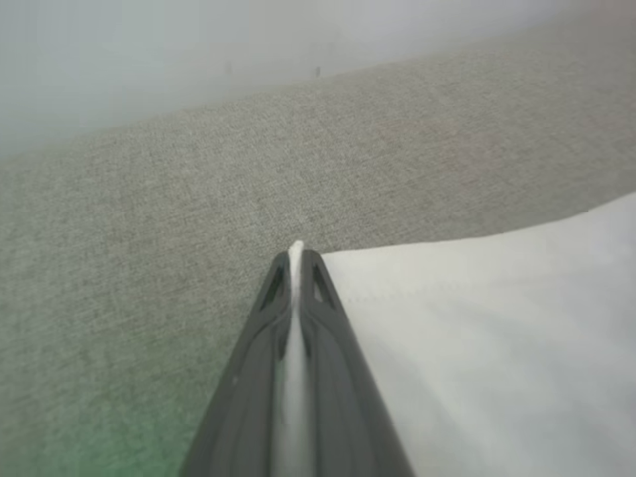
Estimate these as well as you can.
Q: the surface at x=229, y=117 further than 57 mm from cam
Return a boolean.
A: true
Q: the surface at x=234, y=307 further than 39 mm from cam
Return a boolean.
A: true
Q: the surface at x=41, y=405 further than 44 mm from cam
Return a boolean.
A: true
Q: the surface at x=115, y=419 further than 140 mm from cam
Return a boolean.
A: false
